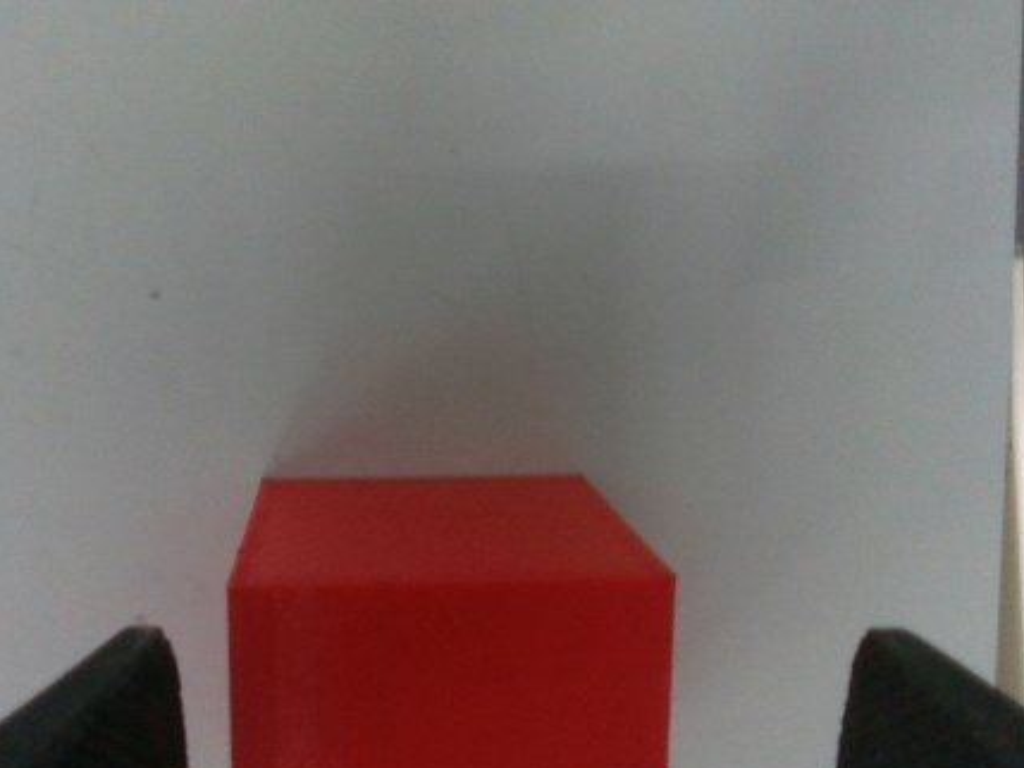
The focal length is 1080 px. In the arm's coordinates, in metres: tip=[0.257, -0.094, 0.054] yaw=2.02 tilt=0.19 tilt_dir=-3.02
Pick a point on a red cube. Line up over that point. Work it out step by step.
Red cube: pixel (449, 657)
Where the gripper would land: (510, 700)
Error right in the image: about -0.007 m
Error up in the image: about 0.006 m
Image right, in the arm's axes = (cos(yaw), sin(yaw)) = (cos(2.02), sin(2.02)) = (-0.434, 0.901)
Image up, in the arm's axes = (-sin(yaw), cos(yaw)) = (-0.901, -0.434)
Move = error right * image right + error up * image up = -0.007 * (-0.434, 0.901) + 0.006 * (-0.901, -0.434) = (-0.002, -0.009) m
New position = tip + move = (0.257, -0.094) + (-0.002, -0.009) = (0.255, -0.103) m
Distance to move = sqrt((-0.002)^2 + (-0.009)^2) = 0.009 m
Already lined up (within 0.02 m)? 0.009 < 0.02, so yes
